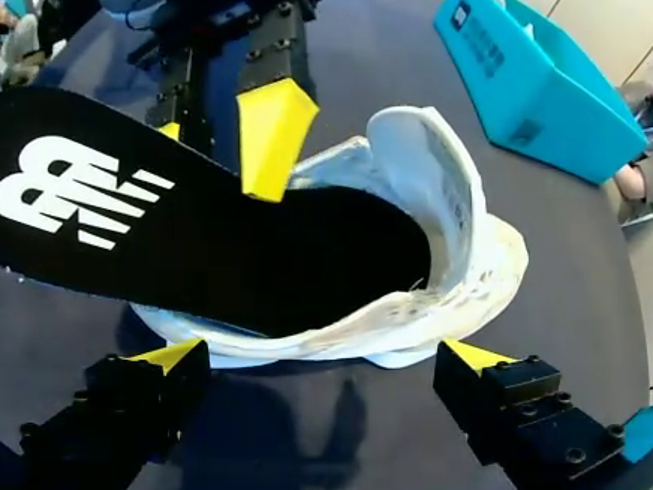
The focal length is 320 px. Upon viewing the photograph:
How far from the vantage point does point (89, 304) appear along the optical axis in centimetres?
18.5

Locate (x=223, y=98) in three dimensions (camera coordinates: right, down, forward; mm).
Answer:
(-107, -152, 291)

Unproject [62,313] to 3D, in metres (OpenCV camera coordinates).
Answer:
(-0.202, 0.056, 0.175)

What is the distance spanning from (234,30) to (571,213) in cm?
46.3

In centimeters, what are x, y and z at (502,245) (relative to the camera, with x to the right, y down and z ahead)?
(13.0, 0.1, 20.7)

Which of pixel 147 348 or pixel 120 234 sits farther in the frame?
pixel 147 348

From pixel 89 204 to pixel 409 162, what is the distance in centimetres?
12.0

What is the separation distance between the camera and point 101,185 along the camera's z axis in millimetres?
66

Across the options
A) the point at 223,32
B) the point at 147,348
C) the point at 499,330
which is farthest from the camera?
the point at 499,330

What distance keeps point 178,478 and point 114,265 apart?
177mm

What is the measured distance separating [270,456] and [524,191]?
1.282ft

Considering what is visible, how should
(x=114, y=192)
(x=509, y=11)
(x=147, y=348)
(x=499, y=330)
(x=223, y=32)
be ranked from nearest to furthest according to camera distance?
1. (x=114, y=192)
2. (x=223, y=32)
3. (x=147, y=348)
4. (x=499, y=330)
5. (x=509, y=11)

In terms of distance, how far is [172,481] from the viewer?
0.151 m

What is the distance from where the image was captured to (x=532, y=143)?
1.133 feet

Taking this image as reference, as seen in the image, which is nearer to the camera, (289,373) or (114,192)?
(114,192)

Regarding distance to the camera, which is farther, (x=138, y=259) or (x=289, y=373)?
(x=289, y=373)

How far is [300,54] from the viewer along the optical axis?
10.6 cm

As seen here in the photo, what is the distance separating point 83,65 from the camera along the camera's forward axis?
0.905 feet

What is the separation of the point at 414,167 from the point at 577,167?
1.468 feet

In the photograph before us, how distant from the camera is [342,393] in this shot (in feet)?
0.672

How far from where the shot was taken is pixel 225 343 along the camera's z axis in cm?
12.7

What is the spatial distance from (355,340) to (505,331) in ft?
0.633

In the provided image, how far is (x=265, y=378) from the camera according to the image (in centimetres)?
19.8
